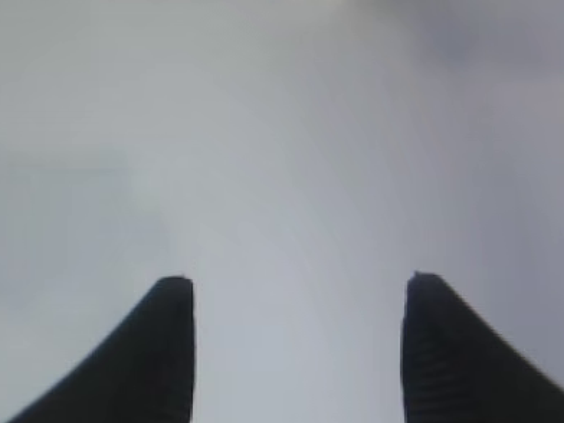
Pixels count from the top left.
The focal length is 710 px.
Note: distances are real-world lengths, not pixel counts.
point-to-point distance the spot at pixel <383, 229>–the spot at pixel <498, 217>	50 mm
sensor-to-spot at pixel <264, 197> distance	329 mm
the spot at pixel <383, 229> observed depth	321 mm
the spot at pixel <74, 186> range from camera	343 mm
